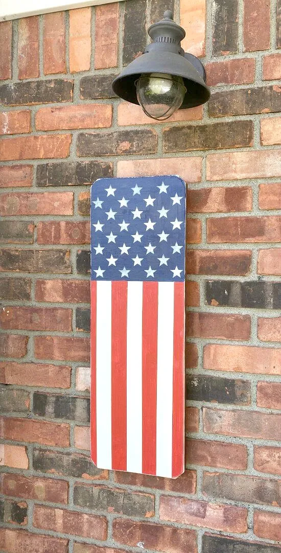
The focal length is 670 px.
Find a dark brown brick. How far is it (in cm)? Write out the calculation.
Position in the image: (208, 136)
Endpoints: (163, 140), (253, 132)
Span in pixels = √((253 - 163)² + (140 - 132)²) = 90 px
Actual span ≈ 20.2 cm
Depth = focal length · actual span / span in pixels = 670 · 20.2 / 90 = 150.4 cm
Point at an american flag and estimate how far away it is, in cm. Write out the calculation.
Position in the image: (137, 324)
Endpoints: (137, 178), (139, 472)
Span in pixels = √((139 - 137)² + (472 - 178)²) = 294 px
Actual span ≈ 66.6 cm
Depth = focal length · actual span / span in pixels = 670 · 66.6 / 294 = 151.8 cm
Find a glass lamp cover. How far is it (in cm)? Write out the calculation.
Position in the image: (160, 94)
Endpoints: (136, 90), (183, 98)
Span in pixels = √((183 - 136)² + (98 - 90)²) = 48 px
Actual span ≈ 9.6 cm
Depth = focal length · actual span / span in pixels = 670 · 9.6 / 48 = 134.0 cm
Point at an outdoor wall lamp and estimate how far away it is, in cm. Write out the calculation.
Position in the image: (163, 74)
Endpoints: (153, 118), (172, 12)
Span in pixels = √((172 - 153)² + (118 - 12)²) = 108 px
Actual span ≈ 21.7 cm
Depth = focal length · actual span / span in pixels = 670 · 21.7 / 108 = 134.6 cm
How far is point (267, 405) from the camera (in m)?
1.485
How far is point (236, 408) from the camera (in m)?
1.504
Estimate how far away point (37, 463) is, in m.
1.650
